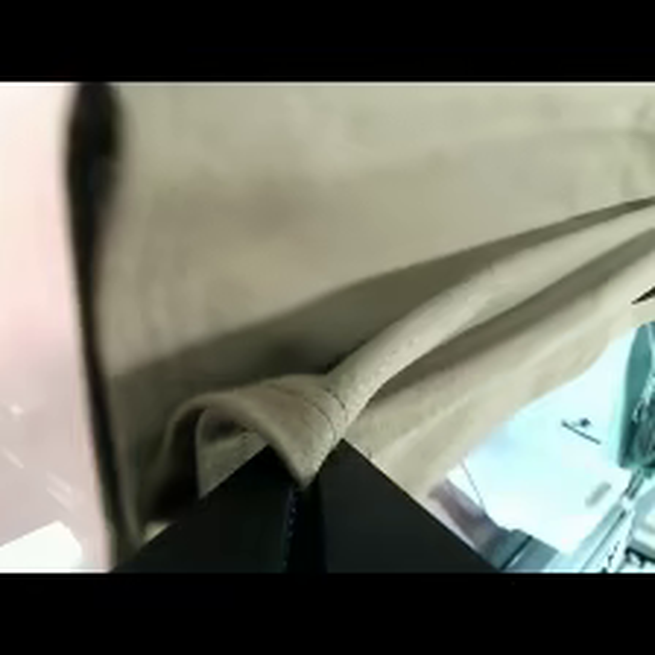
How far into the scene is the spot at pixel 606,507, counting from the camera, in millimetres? The spot at pixel 606,507 sits about 820 millimetres away.
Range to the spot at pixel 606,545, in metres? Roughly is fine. Its depth is about 0.88 metres.
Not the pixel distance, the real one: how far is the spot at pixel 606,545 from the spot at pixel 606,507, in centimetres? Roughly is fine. Looks like 9 centimetres.
